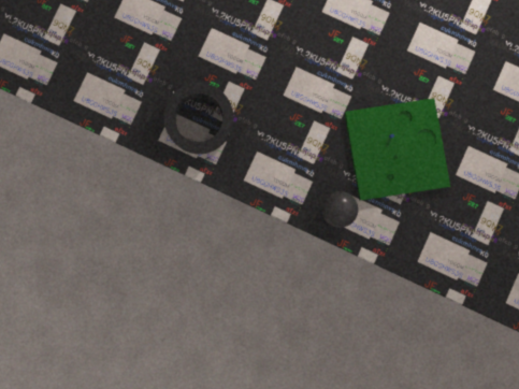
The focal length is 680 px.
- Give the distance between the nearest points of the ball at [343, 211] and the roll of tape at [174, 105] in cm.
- Around 18.1 cm
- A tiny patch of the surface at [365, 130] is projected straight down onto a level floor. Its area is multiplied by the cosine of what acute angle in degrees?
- Around 0 deg
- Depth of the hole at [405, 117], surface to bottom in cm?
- Around 0.4 cm
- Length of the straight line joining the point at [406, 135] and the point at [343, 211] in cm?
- Around 17.1 cm
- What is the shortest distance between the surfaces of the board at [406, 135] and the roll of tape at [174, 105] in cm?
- Around 18.2 cm
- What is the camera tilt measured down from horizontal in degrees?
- Around 86 deg
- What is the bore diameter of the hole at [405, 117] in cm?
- Around 2.3 cm
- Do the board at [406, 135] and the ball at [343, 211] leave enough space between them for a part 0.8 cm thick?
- Yes
